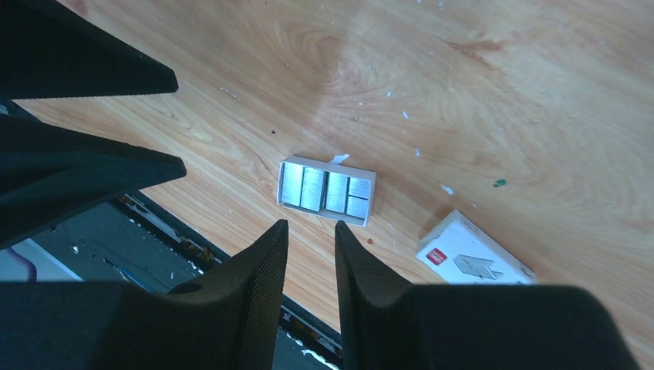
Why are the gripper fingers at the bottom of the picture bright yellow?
They aren't yellow; the gripper fingers at the bottom are black.
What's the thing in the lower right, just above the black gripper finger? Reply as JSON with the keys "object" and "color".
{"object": "small box with a picture of staples on it", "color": "white with a red mark"}
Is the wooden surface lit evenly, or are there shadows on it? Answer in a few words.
Soft, with faint shadows
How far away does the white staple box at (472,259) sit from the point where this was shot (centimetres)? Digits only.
17.0
